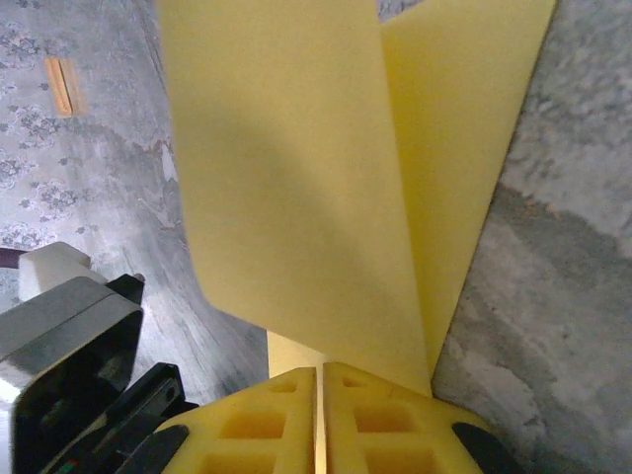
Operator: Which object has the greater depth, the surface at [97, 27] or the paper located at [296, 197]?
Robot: The more distant is the surface at [97, 27].
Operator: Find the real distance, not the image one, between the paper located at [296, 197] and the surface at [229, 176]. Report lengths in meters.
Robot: They're about 0.022 meters apart.
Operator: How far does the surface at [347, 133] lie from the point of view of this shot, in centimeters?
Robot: 6.8 centimeters or so.
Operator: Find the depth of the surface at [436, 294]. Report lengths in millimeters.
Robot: 65 millimeters.
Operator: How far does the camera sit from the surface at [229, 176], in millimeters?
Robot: 92 millimeters from the camera.
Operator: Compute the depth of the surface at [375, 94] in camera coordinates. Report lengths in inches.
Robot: Close to 2.5 inches.
